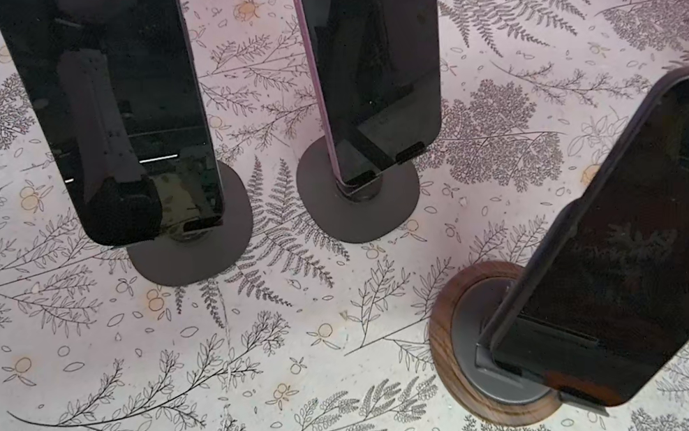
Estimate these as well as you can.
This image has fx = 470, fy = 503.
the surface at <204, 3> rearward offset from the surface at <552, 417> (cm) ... 9.0
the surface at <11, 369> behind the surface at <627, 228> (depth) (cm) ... 10.0
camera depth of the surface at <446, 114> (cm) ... 35.7
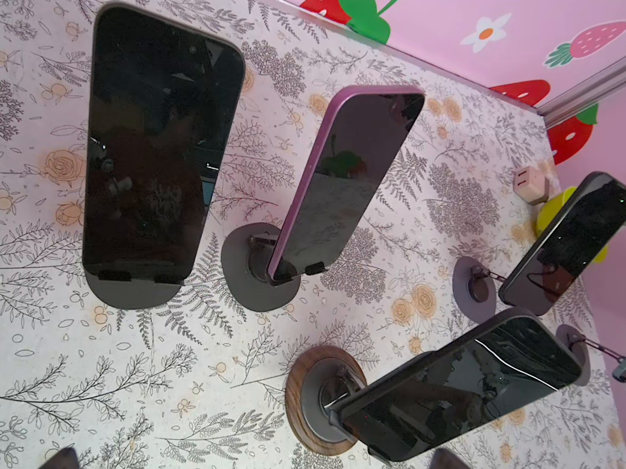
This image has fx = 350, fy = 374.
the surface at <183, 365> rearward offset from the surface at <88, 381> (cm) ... 4.1
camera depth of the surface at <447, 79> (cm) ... 62.2
